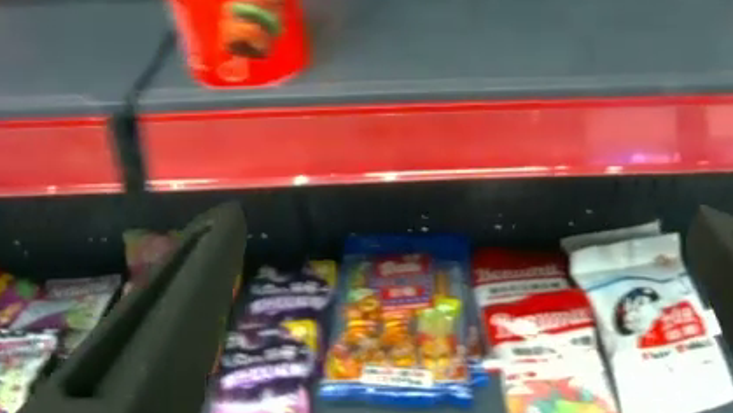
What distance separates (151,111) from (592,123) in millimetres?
227

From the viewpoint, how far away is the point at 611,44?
0.33 m

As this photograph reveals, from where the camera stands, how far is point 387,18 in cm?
37.3

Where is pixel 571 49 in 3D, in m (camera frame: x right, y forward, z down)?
(0.118, 0.326, -0.090)

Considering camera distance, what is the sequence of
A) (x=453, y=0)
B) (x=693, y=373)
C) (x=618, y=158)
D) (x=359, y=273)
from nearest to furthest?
(x=618, y=158) → (x=453, y=0) → (x=693, y=373) → (x=359, y=273)

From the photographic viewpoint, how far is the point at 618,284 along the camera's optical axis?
2.079ft

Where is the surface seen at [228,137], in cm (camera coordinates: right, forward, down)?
(-7.0, 30.7, -3.5)

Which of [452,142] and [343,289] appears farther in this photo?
[343,289]

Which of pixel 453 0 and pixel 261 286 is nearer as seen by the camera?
pixel 453 0

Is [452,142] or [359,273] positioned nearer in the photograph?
[452,142]

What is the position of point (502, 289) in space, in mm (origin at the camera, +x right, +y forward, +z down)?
(167, 684, 102)

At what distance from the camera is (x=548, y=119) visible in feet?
0.95

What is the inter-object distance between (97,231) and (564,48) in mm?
672

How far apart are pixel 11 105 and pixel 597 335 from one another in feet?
1.86

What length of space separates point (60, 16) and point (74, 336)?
17.15 inches

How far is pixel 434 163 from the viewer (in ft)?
0.98

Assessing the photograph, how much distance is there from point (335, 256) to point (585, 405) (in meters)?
0.37

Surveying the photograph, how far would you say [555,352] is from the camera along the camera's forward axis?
0.59m

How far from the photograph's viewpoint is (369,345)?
0.62m

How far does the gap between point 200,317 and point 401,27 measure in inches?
11.56

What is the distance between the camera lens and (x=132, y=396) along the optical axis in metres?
0.08

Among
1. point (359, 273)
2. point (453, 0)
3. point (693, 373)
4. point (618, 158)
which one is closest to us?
point (618, 158)

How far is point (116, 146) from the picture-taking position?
0.32 meters
